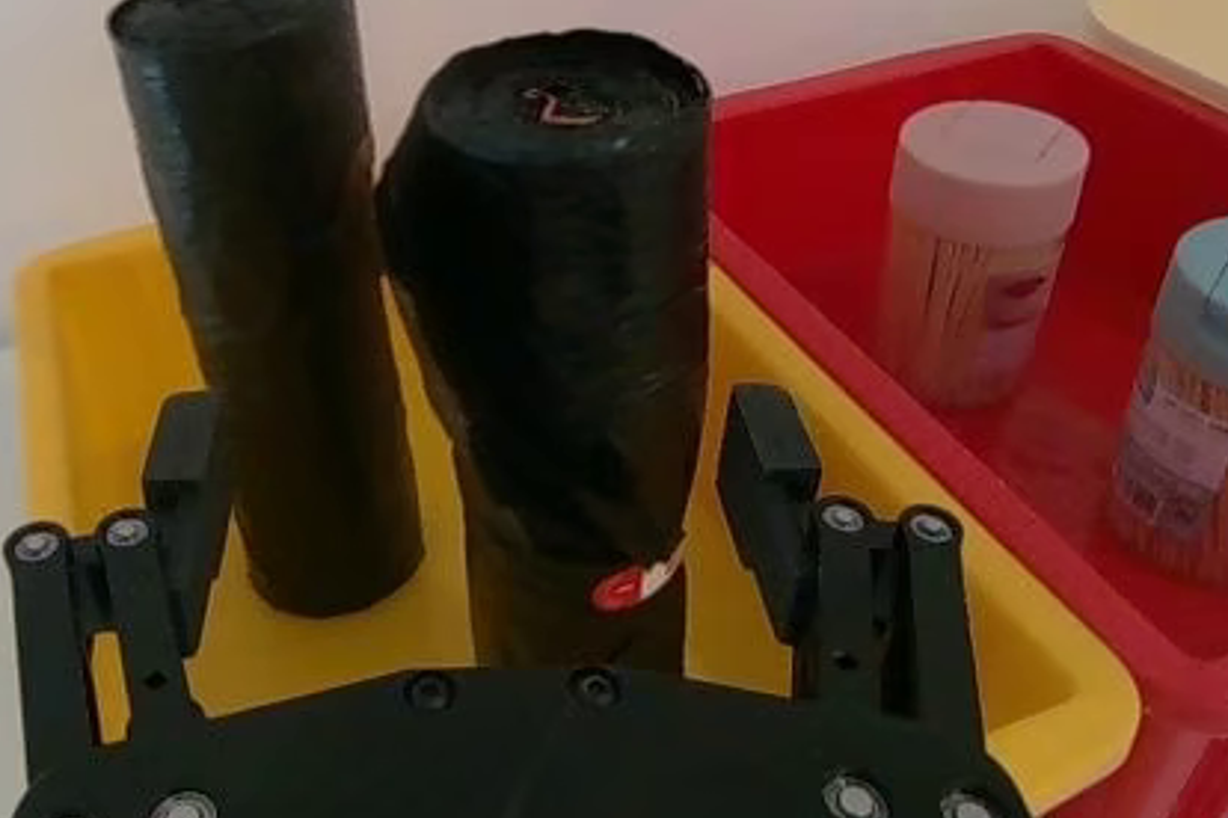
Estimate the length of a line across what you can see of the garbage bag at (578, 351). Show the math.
Actual size ≈ 5.1 cm
Endpoints: (416, 351), (707, 351)
Size in the image = 707 − 416 = 291 px
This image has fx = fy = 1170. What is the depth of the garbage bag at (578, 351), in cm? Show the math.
Depth = focal length × actual size / size in the image = 1170 × 5.1 / 291 = 20.5 cm
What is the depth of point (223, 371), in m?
0.273
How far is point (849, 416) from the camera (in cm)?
27.6
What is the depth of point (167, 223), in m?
0.253
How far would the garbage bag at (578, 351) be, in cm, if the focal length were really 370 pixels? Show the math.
Depth = focal length × actual size / size in the image = 370 × 5.1 / 291 = 6.5 cm
